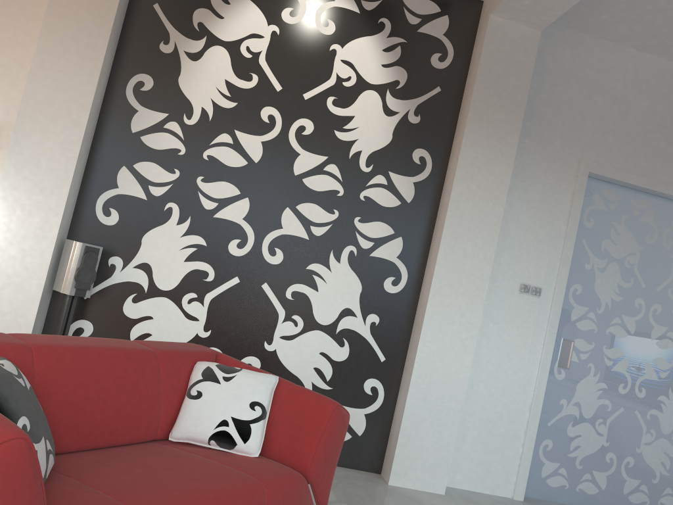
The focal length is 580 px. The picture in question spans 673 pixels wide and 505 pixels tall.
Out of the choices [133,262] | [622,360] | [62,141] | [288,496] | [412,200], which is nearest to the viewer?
[288,496]

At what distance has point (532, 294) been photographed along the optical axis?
428 centimetres

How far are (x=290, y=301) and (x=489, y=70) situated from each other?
2.13m

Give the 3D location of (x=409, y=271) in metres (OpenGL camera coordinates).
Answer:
(0.52, -0.13, -4.15)

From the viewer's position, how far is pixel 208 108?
395 cm

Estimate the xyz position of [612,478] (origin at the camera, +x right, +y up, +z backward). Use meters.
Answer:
(2.11, -1.72, -4.45)

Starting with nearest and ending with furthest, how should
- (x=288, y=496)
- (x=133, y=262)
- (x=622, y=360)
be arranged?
(x=288, y=496) → (x=133, y=262) → (x=622, y=360)

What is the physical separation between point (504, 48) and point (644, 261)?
1.99 metres

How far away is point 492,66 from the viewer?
4.09 meters

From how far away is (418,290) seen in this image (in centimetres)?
415

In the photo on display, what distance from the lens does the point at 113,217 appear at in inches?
151

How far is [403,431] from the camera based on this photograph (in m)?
3.89

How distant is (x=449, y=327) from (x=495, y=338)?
480 mm

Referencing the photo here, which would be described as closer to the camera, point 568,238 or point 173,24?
point 173,24

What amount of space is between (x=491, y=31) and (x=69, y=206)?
3072mm

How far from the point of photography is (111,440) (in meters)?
2.30

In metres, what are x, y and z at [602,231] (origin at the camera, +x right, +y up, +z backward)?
(2.05, 0.17, -4.50)

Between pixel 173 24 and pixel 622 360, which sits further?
pixel 622 360

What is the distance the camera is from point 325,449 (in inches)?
100

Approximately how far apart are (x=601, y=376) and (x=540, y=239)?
118cm

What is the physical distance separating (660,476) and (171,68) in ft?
15.5

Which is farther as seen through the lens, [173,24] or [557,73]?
[557,73]

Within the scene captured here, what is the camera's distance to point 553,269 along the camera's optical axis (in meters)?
4.33
